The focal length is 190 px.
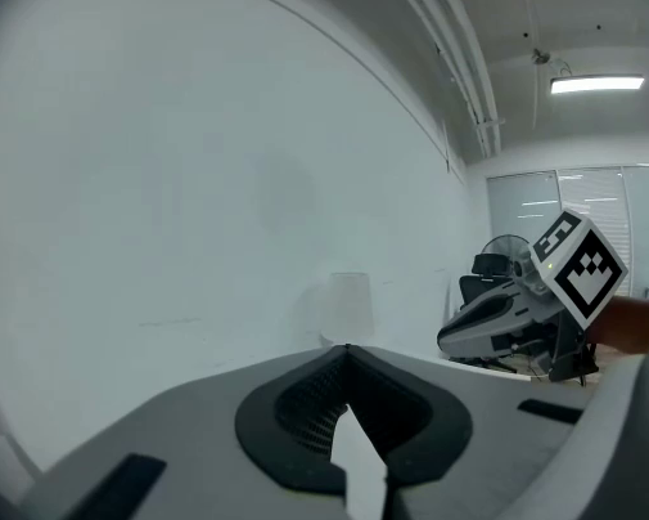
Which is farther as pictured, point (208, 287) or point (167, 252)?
point (208, 287)

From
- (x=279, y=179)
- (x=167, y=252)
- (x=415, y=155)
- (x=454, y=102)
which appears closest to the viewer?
(x=167, y=252)

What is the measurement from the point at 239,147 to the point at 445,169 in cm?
184.2

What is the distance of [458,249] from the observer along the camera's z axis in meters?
1.74

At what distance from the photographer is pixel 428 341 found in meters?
1.22

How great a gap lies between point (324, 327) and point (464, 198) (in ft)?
8.44

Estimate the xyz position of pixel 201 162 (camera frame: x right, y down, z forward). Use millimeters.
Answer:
(-276, -209, 368)

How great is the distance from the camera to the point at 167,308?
336 millimetres

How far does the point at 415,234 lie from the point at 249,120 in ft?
3.17

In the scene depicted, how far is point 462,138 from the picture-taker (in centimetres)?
234.7

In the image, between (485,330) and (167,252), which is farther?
(167,252)

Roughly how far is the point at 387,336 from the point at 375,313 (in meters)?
0.17

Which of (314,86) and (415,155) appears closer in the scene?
(314,86)

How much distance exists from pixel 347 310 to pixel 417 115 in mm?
1508

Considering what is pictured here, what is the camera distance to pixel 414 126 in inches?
42.93

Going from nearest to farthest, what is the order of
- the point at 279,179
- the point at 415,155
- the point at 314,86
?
1. the point at 279,179
2. the point at 314,86
3. the point at 415,155

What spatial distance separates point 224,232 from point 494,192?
3.31 m

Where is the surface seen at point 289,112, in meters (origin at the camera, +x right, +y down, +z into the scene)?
(-0.115, -0.443, 0.501)

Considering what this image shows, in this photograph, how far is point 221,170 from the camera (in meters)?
0.40

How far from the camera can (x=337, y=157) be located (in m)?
0.63

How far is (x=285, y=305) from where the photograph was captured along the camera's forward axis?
511 mm

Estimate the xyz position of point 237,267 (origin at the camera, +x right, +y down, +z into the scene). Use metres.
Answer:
(-0.200, 0.017, 0.432)

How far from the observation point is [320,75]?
0.56 meters
